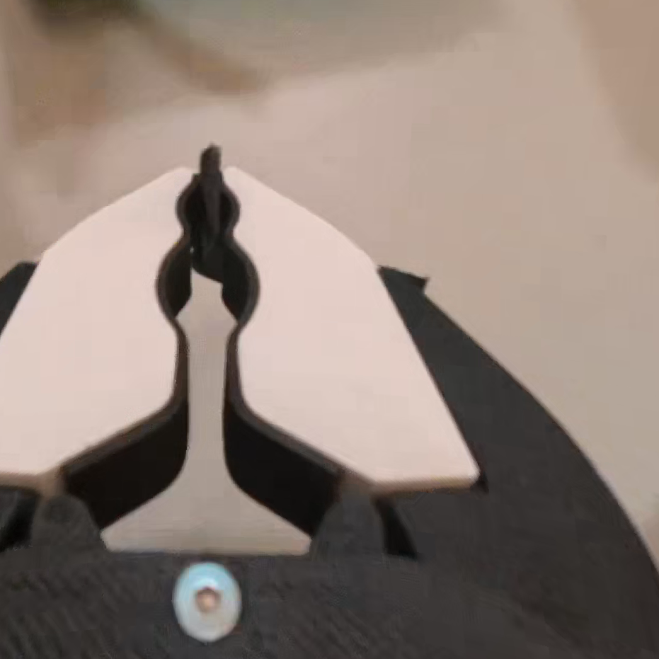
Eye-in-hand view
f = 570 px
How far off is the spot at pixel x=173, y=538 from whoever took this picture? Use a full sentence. From where the picture was taken, the spot at pixel x=173, y=538 is about 0.281 m away.
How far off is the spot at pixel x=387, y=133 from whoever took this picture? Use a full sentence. The distance between the camera and the spot at pixel x=387, y=133 comes out to 0.306 m.
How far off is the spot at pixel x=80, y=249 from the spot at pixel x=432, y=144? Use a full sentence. The Euclidean distance from the spot at pixel x=432, y=144 to the spot at pixel x=80, y=249 measures 0.255 m.
